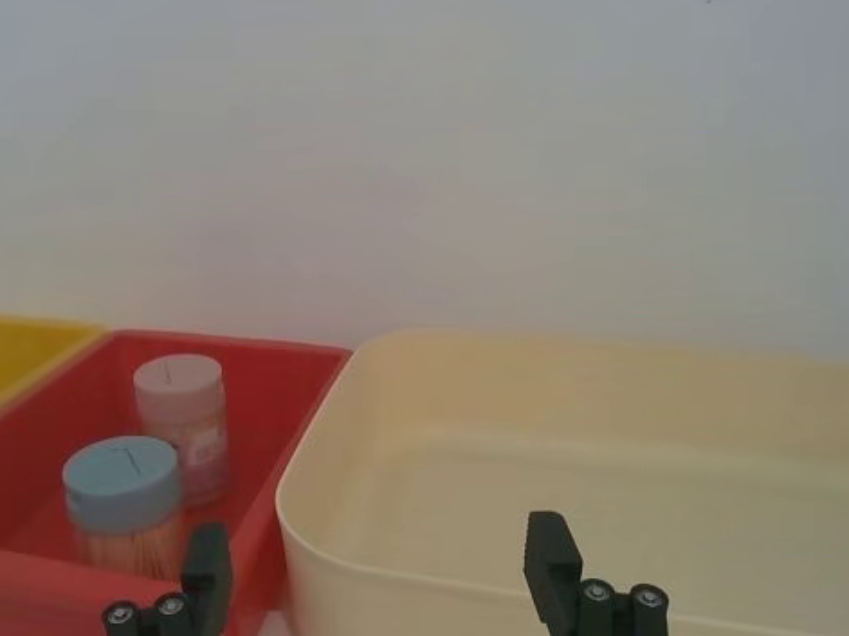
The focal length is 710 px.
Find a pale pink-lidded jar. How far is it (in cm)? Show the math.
Location: (177, 386)
Edges: (175, 354), (194, 505)
Size in the image = sqrt((194 - 175)^2 + (505 - 354)^2) = 152 px
True size ≈ 8.6 cm
Distance = focal length * true size / size in the image = 710 * 8.6 / 152 = 40.2 cm
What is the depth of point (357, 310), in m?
0.521
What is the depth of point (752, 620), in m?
0.346
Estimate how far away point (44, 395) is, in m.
0.420
